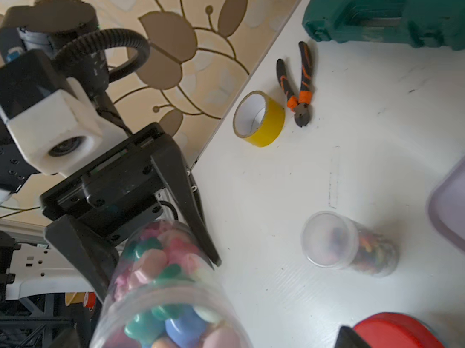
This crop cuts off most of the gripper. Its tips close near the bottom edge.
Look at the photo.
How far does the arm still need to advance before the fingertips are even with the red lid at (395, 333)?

It's 86 millimeters.

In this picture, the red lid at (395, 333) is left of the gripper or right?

It's right for the red lid at (395, 333).

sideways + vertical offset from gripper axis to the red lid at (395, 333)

Go 148 millimeters to the right and 105 millimeters down.

